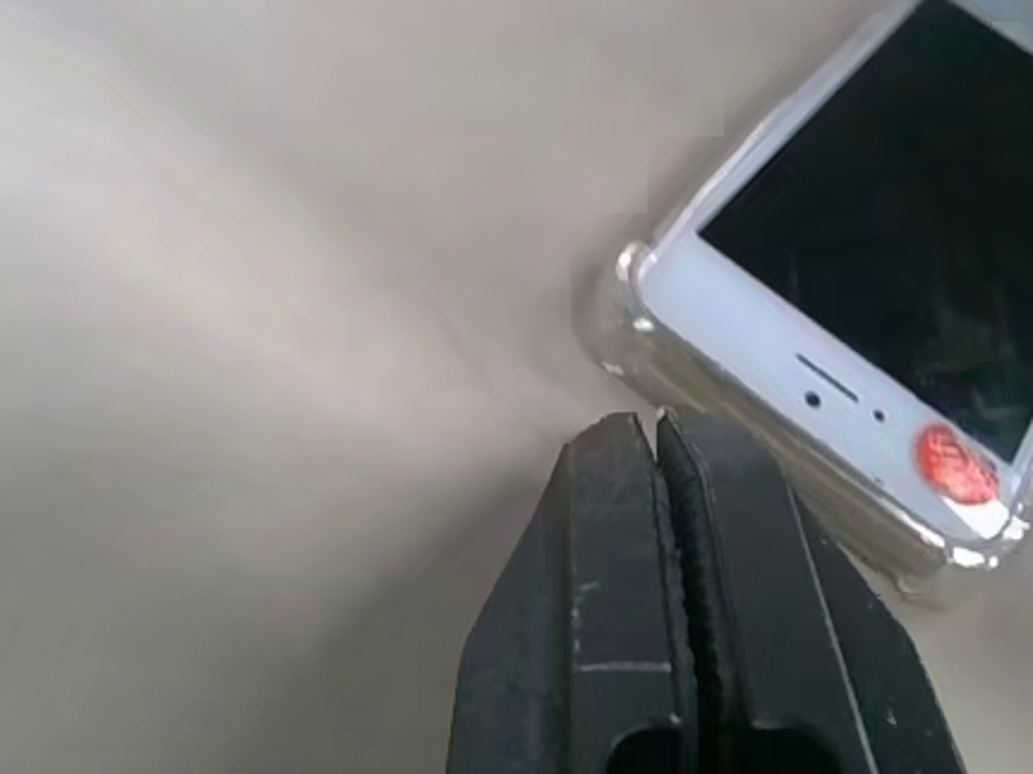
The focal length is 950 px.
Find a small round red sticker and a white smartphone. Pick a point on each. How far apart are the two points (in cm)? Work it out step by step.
Small round red sticker: pixel (950, 466), depth ≈ 11.5 cm
White smartphone: pixel (902, 262), depth ≈ 13.1 cm
Difference across the image ≈ 2.7 cm
Depth difference = 13.1 - 11.5 = 1.6 cm
Distance = √(difference across the image² + depth difference²) = √(2.7² + 1.6²) = 3.1 cm
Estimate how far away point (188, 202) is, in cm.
11.0
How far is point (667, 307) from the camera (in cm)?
11.5
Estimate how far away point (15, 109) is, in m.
0.110
